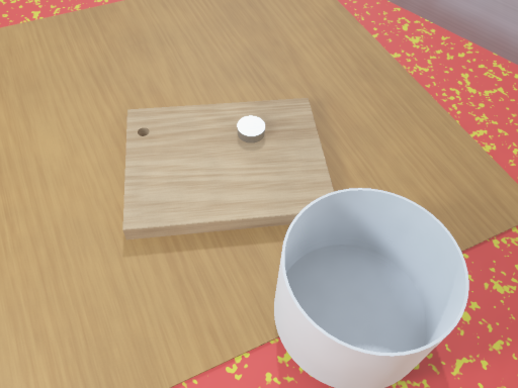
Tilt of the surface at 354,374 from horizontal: 90 deg
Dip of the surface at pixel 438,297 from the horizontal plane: 90 deg
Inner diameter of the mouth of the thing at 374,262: 10cm
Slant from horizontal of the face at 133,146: 0 deg
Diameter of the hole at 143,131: 1cm
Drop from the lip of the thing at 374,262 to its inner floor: 7cm
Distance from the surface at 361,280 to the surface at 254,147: 13cm
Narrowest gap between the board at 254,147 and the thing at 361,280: 2cm
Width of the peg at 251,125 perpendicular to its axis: 2cm
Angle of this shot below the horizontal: 54 deg
